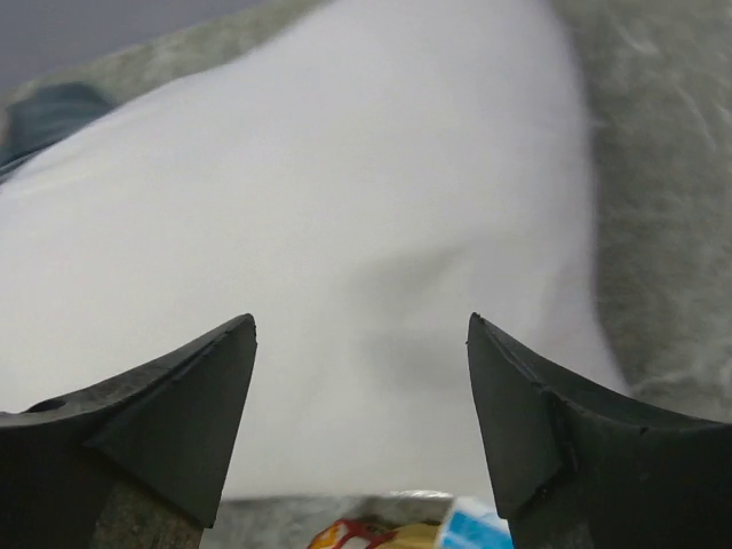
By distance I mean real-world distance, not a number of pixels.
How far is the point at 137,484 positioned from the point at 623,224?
336 millimetres

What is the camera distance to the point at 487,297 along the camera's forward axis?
1.029 ft

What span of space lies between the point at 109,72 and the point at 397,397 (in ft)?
1.740

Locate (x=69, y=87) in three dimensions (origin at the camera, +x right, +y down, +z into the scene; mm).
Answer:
(-389, -235, 565)

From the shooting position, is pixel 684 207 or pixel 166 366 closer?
pixel 166 366

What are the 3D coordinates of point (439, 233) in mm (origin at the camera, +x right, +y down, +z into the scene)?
(46, -27, 320)

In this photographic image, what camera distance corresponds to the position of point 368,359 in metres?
0.319

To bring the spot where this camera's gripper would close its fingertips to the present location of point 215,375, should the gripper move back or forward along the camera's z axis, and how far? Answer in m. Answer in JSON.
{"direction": "back", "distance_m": 0.035}

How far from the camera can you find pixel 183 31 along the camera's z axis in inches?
20.00

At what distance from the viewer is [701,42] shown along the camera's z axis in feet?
1.044

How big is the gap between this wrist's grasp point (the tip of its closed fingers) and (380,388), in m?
0.177

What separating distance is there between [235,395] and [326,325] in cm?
19.8

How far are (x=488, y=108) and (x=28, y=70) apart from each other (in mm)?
614

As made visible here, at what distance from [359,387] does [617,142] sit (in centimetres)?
26.0

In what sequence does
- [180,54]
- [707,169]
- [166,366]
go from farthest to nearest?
[180,54] → [707,169] → [166,366]

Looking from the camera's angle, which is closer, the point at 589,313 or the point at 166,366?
the point at 166,366

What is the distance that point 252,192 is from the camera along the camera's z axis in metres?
0.351

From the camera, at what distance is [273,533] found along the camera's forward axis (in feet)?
1.271

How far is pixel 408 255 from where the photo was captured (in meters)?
0.320

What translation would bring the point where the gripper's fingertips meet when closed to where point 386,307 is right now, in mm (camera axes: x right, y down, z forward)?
(13, 6, 172)

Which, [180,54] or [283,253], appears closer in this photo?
[283,253]

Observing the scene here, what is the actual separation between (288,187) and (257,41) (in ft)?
0.716

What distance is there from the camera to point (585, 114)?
1.116 ft

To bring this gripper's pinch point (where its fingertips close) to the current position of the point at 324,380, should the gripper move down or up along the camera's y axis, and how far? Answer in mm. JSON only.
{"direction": "down", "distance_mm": 60}

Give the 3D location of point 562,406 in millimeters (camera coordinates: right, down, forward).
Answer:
(32, 23, 78)

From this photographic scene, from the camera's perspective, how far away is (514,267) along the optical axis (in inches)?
12.41

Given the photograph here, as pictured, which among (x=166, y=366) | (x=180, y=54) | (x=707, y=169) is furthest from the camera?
(x=180, y=54)
